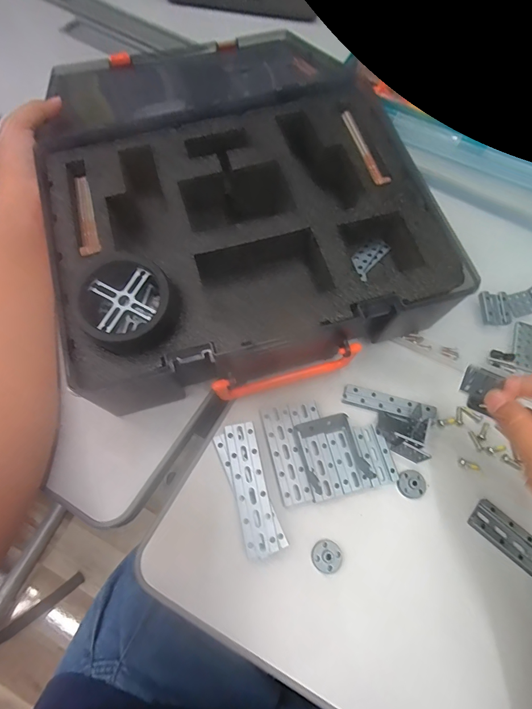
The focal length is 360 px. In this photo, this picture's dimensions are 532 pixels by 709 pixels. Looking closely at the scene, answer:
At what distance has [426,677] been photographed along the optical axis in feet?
0.783

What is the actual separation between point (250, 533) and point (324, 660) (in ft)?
0.325

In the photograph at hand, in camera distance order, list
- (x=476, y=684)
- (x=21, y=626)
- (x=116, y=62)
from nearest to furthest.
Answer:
(x=476, y=684)
(x=116, y=62)
(x=21, y=626)

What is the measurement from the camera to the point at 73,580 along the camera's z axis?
2.399ft

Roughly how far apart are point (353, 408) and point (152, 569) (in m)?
0.201

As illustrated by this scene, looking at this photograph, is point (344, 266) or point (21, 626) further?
point (21, 626)

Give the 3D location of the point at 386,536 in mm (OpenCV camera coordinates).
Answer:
(93, 140, 269)

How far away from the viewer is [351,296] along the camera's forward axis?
0.270 metres

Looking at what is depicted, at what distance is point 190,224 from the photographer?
0.288 m

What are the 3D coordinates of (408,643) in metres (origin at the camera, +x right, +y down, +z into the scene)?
(0.101, 0.205, 0.244)

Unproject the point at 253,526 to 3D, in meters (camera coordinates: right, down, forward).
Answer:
(-0.009, 0.124, 0.252)

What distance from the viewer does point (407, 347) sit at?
334mm

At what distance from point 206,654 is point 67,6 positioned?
2.779 ft

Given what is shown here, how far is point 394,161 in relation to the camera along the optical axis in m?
0.320

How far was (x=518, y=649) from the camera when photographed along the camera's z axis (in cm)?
24.2

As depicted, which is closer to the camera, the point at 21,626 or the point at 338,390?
the point at 338,390

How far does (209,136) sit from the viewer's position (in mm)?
329

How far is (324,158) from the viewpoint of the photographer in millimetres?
317

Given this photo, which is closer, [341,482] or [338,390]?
[341,482]

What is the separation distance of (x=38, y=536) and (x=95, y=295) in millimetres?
767

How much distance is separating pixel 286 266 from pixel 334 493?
0.193m

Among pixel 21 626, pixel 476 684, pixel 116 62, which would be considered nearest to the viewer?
pixel 476 684

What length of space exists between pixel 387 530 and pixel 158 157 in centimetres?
35.8
